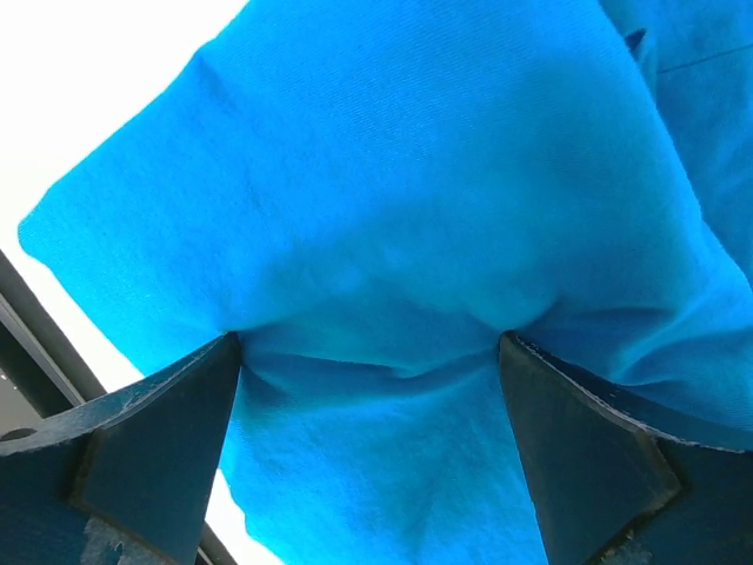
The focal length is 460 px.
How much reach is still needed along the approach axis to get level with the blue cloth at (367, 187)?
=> About 0.5 inches.
